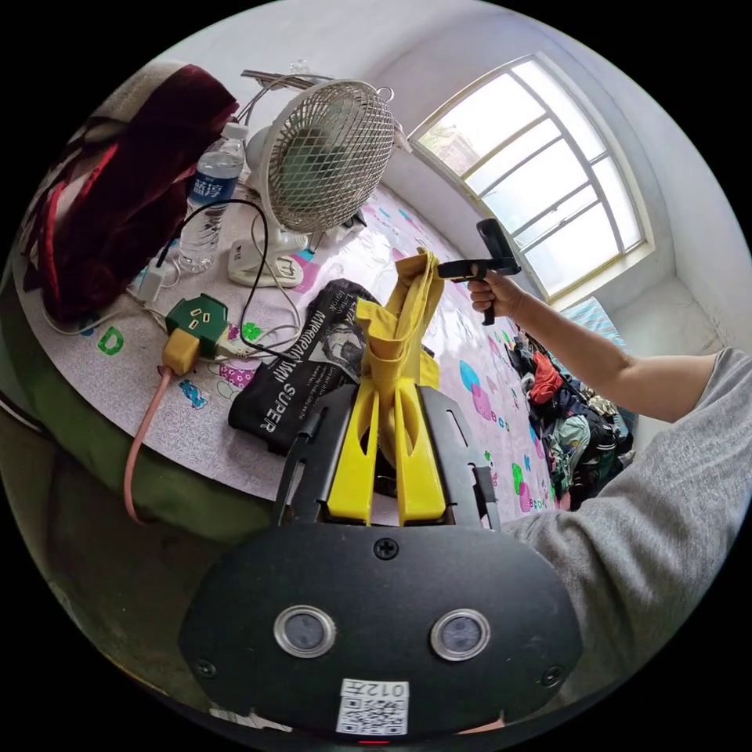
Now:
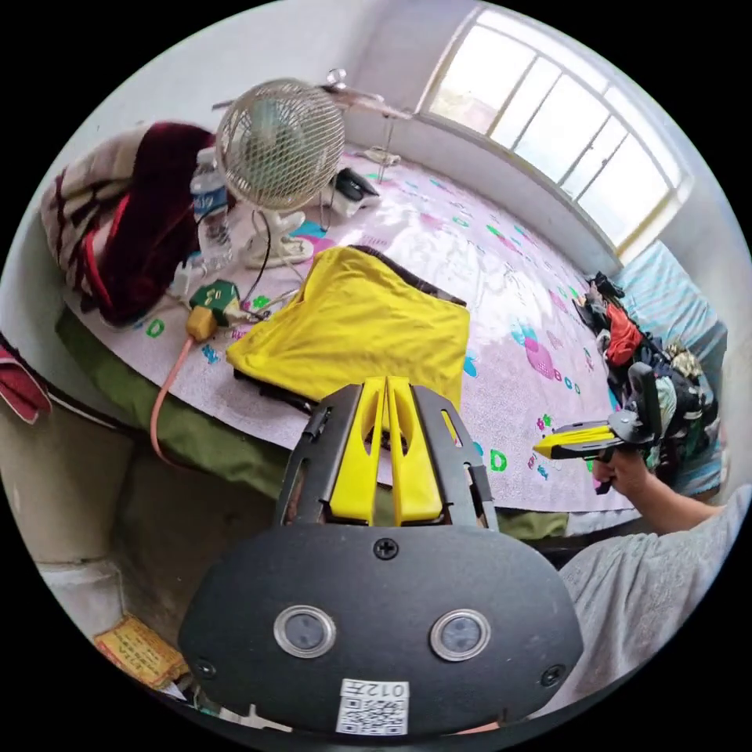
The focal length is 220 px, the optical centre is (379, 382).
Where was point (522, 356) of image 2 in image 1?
[469, 400]
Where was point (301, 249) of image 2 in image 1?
[292, 271]
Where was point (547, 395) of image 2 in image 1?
[486, 434]
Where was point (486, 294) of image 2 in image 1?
[442, 338]
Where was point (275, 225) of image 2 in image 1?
[275, 238]
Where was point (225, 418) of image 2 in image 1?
[227, 480]
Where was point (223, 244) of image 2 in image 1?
[211, 245]
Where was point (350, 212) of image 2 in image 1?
[339, 238]
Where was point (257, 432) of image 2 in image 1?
[267, 493]
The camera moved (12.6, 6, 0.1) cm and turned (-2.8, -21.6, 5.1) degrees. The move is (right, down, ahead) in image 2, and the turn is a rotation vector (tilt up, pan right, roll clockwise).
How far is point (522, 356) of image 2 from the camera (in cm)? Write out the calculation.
Same point in image 1: (469, 400)
Lens distortion: too large to triangulate
Estimated depth ≈ 48.0 cm
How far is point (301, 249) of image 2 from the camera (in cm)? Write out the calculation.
Same point in image 1: (292, 271)
Lens distortion: too large to triangulate
Estimated depth ≈ 40.2 cm
